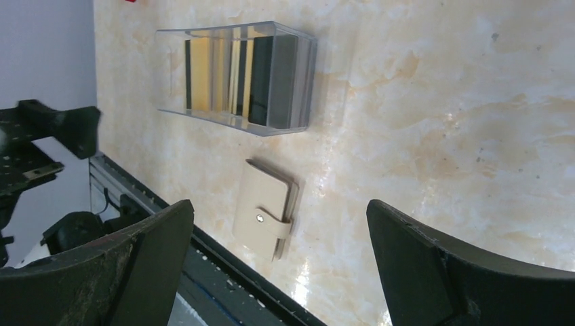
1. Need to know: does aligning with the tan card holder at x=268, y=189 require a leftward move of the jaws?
Yes
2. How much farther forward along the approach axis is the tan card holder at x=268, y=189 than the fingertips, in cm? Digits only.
11.3
